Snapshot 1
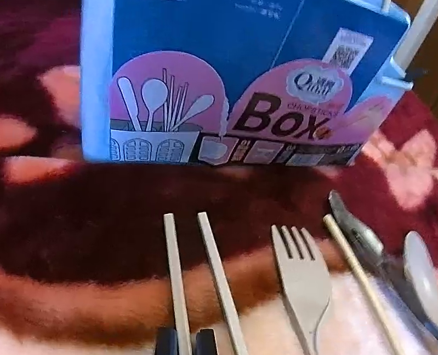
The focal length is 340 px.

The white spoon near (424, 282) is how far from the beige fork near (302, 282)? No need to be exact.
8 cm
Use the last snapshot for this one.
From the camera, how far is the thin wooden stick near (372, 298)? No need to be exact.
15 cm
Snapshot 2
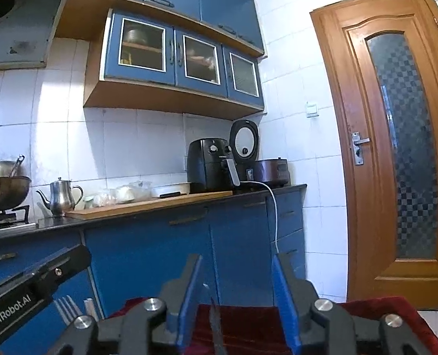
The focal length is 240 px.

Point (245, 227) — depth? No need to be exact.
104 cm
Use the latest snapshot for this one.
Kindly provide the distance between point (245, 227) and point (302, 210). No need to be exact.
56 cm
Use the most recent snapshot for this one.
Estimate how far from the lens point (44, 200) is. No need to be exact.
84 cm
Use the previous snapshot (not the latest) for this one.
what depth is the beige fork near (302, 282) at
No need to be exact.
14 cm
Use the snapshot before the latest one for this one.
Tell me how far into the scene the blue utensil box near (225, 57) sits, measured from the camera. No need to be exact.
13 cm
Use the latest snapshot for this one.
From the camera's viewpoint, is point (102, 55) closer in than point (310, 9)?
yes
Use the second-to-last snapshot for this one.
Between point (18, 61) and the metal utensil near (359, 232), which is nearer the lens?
the metal utensil near (359, 232)
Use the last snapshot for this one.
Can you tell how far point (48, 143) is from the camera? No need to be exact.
92 cm
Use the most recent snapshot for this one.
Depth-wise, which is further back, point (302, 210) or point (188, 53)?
point (302, 210)
